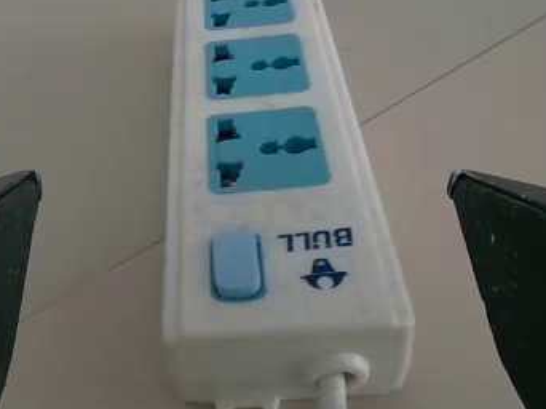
(1) gripper aperture needed for the blue switch in millimetres?
Solution: 11 millimeters
(2) camera to the power strip distance pls
Answer in millimetres.
Solution: 130 millimeters
(3) distance camera the blue switch
Answer in millimetres.
Solution: 136 millimeters
